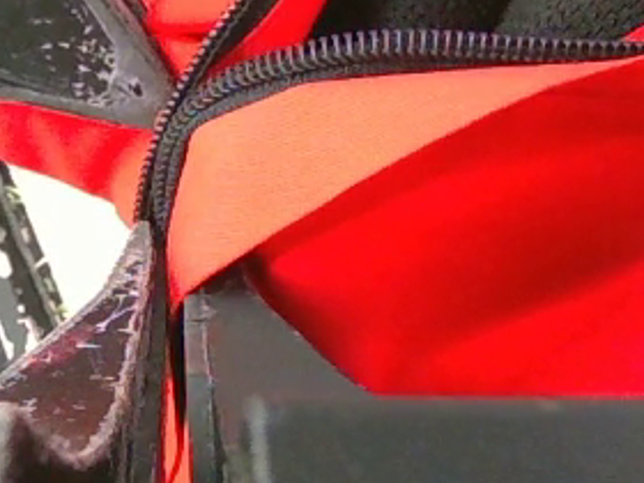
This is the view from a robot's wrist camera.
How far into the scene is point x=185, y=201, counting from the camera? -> Somewhere near 12.4 centimetres.
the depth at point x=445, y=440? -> Maybe 3.6 centimetres.
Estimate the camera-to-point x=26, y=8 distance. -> That's 15.2 centimetres.
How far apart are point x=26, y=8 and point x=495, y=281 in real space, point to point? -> About 9.3 centimetres apart.
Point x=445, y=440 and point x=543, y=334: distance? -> Around 13.3 centimetres.
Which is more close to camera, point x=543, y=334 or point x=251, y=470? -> It's point x=251, y=470.
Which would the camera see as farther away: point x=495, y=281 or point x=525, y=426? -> Point x=495, y=281 is the farther one.
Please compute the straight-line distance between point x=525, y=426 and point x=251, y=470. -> I'd say 1.1 centimetres.
